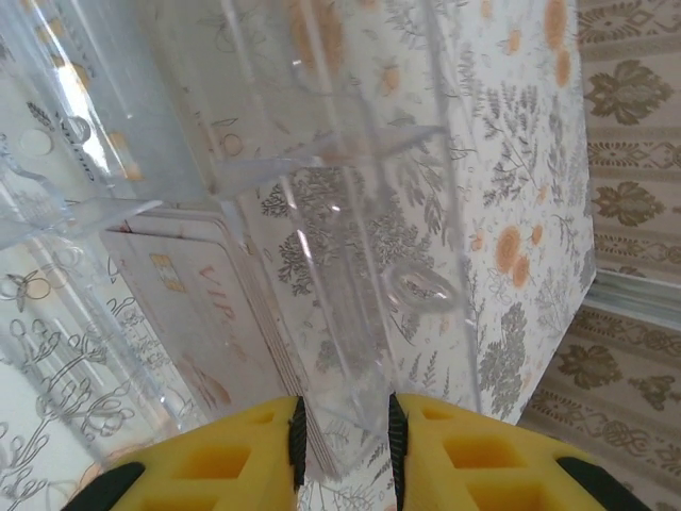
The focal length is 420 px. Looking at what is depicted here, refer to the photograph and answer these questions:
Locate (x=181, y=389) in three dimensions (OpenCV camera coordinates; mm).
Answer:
(-67, 55, 170)

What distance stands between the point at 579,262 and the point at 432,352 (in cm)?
28.5

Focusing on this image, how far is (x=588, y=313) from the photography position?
0.585 meters

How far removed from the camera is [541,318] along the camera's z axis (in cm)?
43.2

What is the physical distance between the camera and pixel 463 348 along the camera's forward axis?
0.329 meters

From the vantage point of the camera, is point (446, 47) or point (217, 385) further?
point (446, 47)

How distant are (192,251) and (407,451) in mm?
63

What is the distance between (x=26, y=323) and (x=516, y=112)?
32.0 cm

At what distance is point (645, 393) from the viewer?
1.578 ft

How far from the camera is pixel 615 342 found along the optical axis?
0.540m

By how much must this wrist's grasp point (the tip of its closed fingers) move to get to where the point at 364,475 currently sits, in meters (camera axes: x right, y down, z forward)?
(0.013, 0.110, 0.180)

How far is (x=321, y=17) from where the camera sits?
0.179 meters

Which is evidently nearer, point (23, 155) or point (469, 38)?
point (23, 155)

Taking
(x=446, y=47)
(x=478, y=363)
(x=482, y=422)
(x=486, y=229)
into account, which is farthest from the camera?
(x=478, y=363)

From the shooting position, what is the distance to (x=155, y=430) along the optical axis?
6.56 inches

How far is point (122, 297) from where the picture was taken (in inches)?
5.80

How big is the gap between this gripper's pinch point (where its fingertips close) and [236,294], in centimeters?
3.7

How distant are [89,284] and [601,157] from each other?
1.669 feet

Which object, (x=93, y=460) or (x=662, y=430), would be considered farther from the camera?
(x=662, y=430)

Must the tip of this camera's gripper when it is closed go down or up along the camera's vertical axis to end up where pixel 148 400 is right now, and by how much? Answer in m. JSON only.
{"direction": "down", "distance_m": 0.022}

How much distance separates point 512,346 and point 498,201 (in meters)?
0.156

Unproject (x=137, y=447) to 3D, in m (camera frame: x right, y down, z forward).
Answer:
(-0.082, 0.076, 0.163)

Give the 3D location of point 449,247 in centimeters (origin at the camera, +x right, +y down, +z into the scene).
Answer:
(7.3, -0.5, 28.5)

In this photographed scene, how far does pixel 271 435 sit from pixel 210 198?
0.150 ft

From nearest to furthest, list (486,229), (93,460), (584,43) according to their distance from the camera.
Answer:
1. (93,460)
2. (486,229)
3. (584,43)

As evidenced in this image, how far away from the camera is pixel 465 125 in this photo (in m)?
0.268

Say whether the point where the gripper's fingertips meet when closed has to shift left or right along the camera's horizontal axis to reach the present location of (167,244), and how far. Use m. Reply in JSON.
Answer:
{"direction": "left", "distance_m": 0.044}
